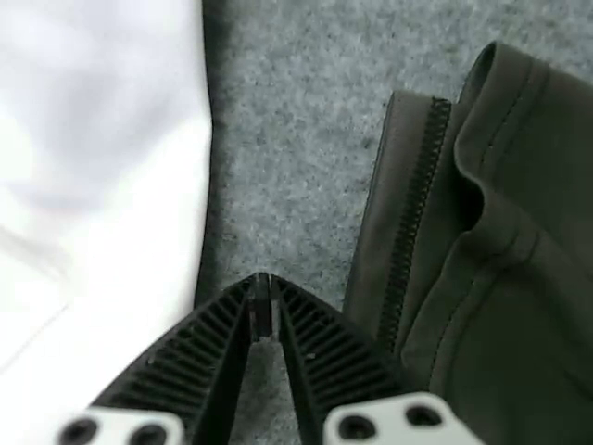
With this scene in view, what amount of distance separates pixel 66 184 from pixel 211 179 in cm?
4.1

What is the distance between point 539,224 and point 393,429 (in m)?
0.097

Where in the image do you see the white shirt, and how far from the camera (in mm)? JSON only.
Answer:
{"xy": [93, 139], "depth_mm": 114}

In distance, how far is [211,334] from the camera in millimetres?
100

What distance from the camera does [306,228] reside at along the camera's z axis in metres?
0.137

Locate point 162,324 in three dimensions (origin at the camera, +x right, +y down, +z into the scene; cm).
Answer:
(-3.4, 3.0, 11.7)

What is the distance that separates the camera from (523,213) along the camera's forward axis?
0.442 feet

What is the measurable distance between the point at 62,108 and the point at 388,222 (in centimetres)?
9.9

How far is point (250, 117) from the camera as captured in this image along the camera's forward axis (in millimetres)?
135

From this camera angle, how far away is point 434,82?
134mm

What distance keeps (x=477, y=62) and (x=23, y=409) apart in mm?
167

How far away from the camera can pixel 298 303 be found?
0.368 ft

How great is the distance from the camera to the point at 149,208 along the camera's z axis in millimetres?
120

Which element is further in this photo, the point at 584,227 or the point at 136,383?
the point at 584,227

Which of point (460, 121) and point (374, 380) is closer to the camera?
point (374, 380)

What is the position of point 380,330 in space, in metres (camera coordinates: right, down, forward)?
(0.030, 0.036, 0.134)

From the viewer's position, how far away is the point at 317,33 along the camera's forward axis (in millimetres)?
134
